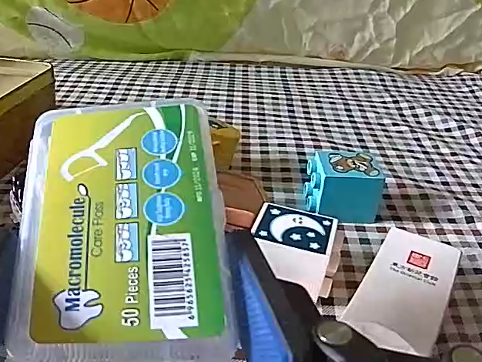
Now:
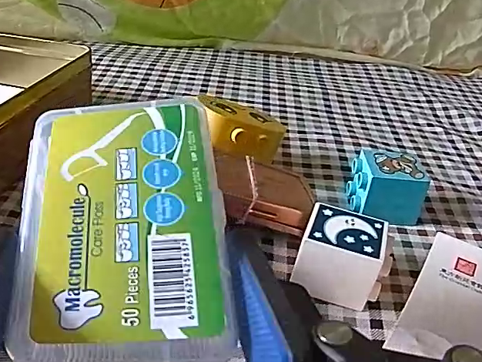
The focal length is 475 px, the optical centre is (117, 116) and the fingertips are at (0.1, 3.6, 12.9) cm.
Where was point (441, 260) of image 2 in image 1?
[393, 254]
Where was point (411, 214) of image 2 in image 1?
[369, 212]
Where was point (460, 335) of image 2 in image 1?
[410, 327]
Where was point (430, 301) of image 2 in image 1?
[379, 294]
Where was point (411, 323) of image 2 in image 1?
[358, 316]
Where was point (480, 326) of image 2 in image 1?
[431, 318]
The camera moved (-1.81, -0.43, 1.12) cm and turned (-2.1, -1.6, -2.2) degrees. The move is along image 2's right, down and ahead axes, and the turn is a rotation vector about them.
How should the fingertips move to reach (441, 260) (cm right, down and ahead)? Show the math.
Match in image 1: (393, 254)
Lens distortion: too large to triangulate
Depth by eye: about 16.8 cm
Right of the camera: about 14.4 cm
Down from the camera: about 6.4 cm
From the fingertips = (right, down, depth) - fingertips = (14.4, 6.4, 16.8) - (0.1, 3.6, 12.9) = (14.3, 2.8, 3.9) cm
Between the fingers? no
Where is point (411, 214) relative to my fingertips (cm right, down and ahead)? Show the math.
Match in image 1: (369, 212)
Lens distortion: too large to triangulate
Depth by eye: about 22.7 cm
Right of the camera: about 16.6 cm
Down from the camera: about 5.5 cm
From the fingertips = (right, down, depth) - fingertips = (16.6, 5.5, 22.7) - (0.1, 3.6, 12.9) = (16.5, 1.9, 9.8) cm
Between the fingers? no
